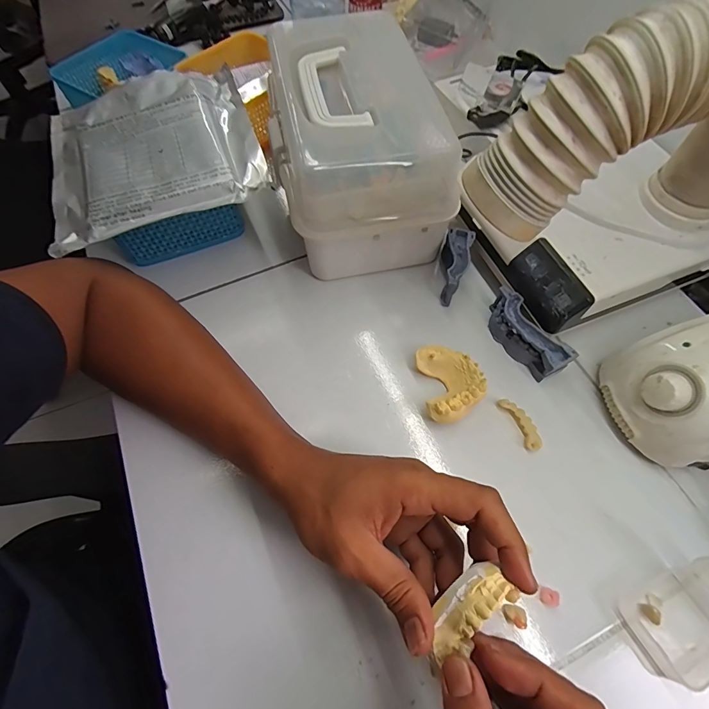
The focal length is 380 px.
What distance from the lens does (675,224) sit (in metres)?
0.33

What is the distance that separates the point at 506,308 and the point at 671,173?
167 mm

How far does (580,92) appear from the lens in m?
0.19

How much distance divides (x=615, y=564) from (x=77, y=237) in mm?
503

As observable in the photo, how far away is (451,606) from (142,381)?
0.26 meters

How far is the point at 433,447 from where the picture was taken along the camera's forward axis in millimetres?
327

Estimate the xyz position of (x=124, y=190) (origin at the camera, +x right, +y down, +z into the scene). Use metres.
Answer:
(-0.205, -0.146, 0.340)

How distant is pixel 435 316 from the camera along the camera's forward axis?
384 mm

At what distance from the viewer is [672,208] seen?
1.074 feet

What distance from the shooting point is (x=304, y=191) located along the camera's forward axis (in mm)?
329

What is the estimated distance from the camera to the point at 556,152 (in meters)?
0.20

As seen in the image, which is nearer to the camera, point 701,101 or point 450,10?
point 701,101

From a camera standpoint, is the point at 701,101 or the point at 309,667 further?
the point at 309,667

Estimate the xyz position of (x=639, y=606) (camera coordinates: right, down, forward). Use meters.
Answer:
(0.203, 0.179, 0.271)

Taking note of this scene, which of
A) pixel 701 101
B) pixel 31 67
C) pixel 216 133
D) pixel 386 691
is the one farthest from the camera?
pixel 31 67

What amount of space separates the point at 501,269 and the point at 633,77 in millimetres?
197

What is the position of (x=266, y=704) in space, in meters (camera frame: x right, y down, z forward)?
(-0.056, 0.225, 0.245)

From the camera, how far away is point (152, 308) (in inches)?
11.85

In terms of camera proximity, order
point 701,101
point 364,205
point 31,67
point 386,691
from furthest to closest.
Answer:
point 31,67
point 364,205
point 386,691
point 701,101

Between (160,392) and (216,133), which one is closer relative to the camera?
(160,392)

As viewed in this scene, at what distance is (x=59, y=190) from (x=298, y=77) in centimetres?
24.7

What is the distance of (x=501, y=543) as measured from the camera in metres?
0.21

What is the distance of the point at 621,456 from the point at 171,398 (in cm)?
36.7
